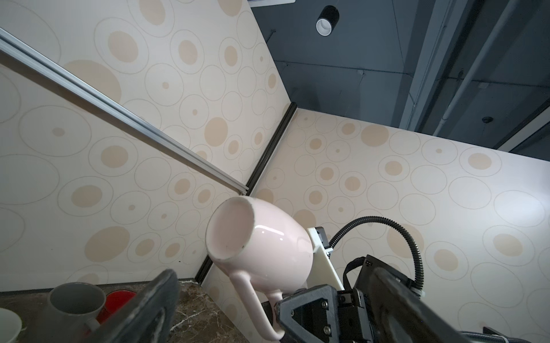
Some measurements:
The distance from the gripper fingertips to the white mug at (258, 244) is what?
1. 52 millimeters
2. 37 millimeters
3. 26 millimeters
1
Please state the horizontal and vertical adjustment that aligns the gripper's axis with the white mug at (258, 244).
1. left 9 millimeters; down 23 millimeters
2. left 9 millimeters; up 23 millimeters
1
